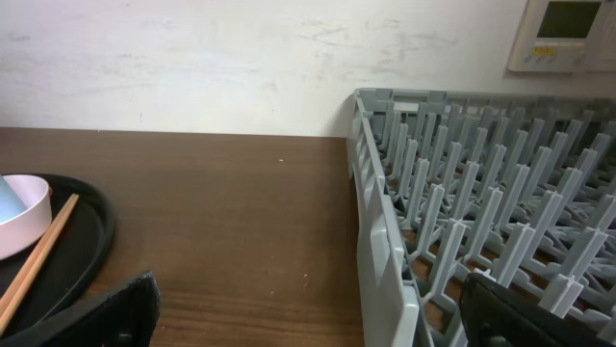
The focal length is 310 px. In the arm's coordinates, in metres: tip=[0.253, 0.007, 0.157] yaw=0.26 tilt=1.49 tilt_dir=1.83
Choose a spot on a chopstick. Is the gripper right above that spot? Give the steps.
Chopstick: at (22, 282)
Going straight down, the gripper lands: below the picture
Offset right in the picture: about -0.256 m
Offset up in the picture: about 0.130 m
Picture right, in the arm's axes = (cos(yaw), sin(yaw)) = (cos(0.26), sin(0.26)) = (0.966, 0.257)
Picture up, in the arm's axes = (-sin(yaw), cos(yaw)) = (-0.257, 0.966)
Move = offset right * picture right + offset up * picture up = -0.256 * (0.966, 0.257) + 0.130 * (-0.257, 0.966) = (-0.281, 0.060) m
Target = tip + move = (0.253, 0.007) + (-0.281, 0.060) = (-0.028, 0.067) m
Distance to move = sqrt((-0.281)^2 + 0.060^2) = 0.287 m
Lined up (within 0.02 m)? 0.287 >= 0.02, so no
